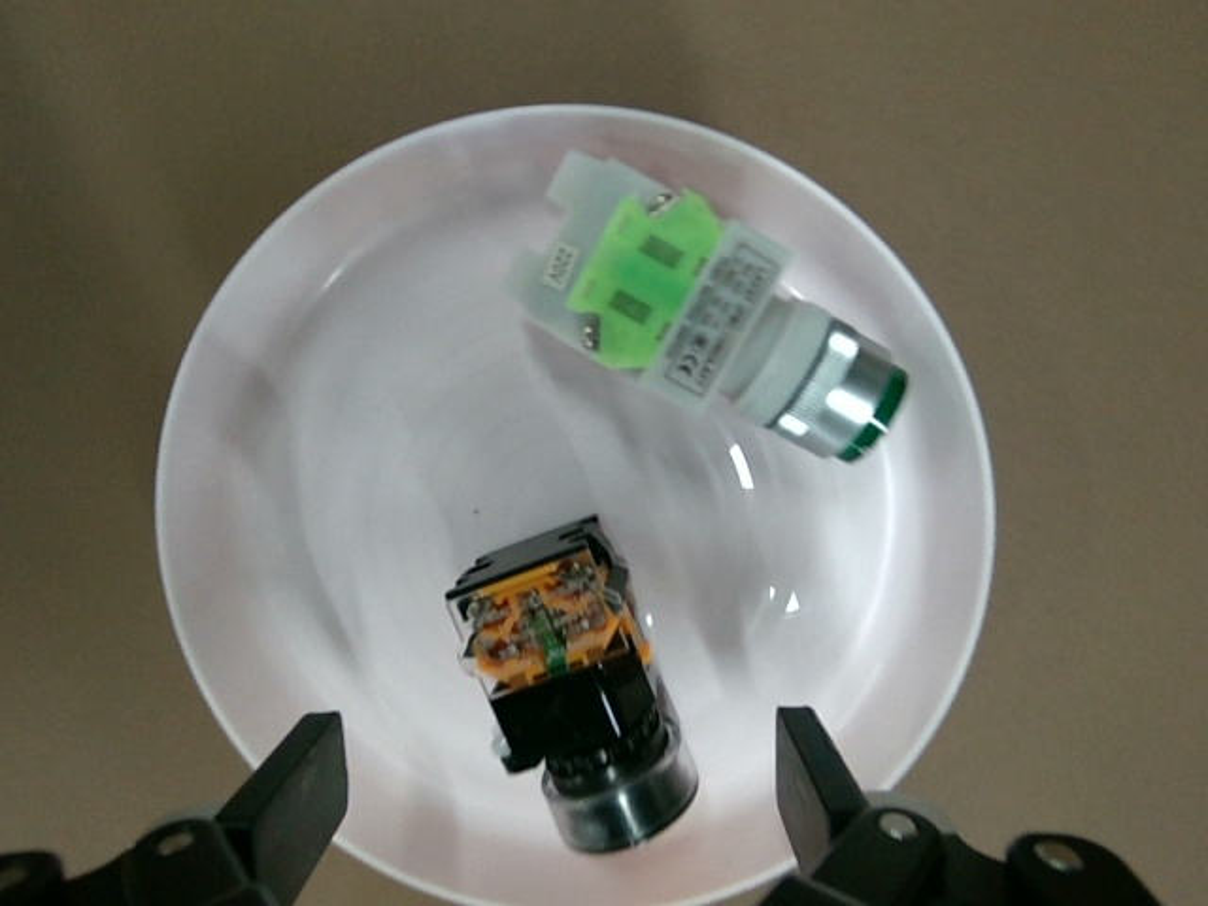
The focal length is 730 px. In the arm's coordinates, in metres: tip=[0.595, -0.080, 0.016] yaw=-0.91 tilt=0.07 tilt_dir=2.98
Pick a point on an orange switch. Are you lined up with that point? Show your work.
Orange switch: at (555, 652)
Going straight down, the gripper lands at: (560, 721)
Offset right in the picture ≈ 0.000 m
Offset up in the picture ≈ 0.019 m
Picture right, in the arm's axes = (cos(yaw), sin(yaw)) = (cos(-0.91), sin(-0.91)) = (0.614, -0.790)
Picture up, in the arm's axes = (-sin(yaw), cos(yaw)) = (0.790, 0.614)
Move = offset right * picture right + offset up * picture up = 0.000 * (0.614, -0.790) + 0.019 * (0.790, 0.614) = (0.015, 0.012) m
New position = tip + move = (0.595, -0.080) + (0.015, 0.012) = (0.610, -0.068) m
Length of the move = sqrt(0.015^2 + 0.012^2) = 0.019 m
Lined up (within 0.02 m)? 0.019 < 0.02, so yes
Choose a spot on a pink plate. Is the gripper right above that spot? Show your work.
Pink plate: at (338, 470)
Going straight down, the gripper lands at: (560, 721)
Offset right in the picture ≈ -0.055 m
Offset up in the picture ≈ 0.054 m
Picture right, in the arm's axes = (cos(yaw), sin(yaw)) = (cos(-0.91), sin(-0.91)) = (0.614, -0.790)
Picture up, in the arm's axes = (-sin(yaw), cos(yaw)) = (0.790, 0.614)
Move = offset right * picture right + offset up * picture up = -0.055 * (0.614, -0.790) + 0.054 * (0.790, 0.614) = (0.009, 0.077) m
New position = tip + move = (0.595, -0.080) + (0.009, 0.077) = (0.604, -0.003) m
Length of the move = sqrt(0.009^2 + 0.077^2) = 0.078 m
Lined up (within 0.02 m)? 0.078 >= 0.02, so no
